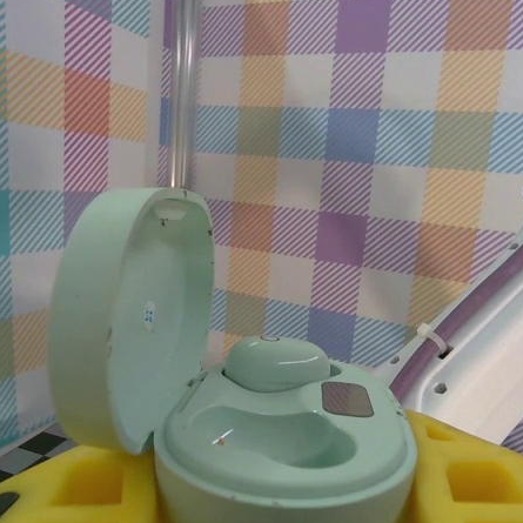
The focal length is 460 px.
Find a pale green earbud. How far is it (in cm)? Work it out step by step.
Pixel: (262, 363)
Endpoints: (226, 364), (329, 364)
Span in the image = 329 - 226 = 103 px
Real span ~ 2.0 cm
Distance = focal length * real span / span in the image = 460 * 2.0 / 103 = 8.9 cm
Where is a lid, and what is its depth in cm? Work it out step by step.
Pixel: (132, 290)
Endpoints: (119, 449), (139, 189)
Span in the image = sqrt((139 - 119)**2 + (449 - 189)**2) = 261 px
Real span ~ 3.7 cm
Distance = focal length * real span / span in the image = 460 * 3.7 / 261 = 6.5 cm
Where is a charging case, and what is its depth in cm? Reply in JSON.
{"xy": [330, 440], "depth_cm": 6.9}
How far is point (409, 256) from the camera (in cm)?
77.0
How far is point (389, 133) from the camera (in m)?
0.76
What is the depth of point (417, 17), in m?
0.72
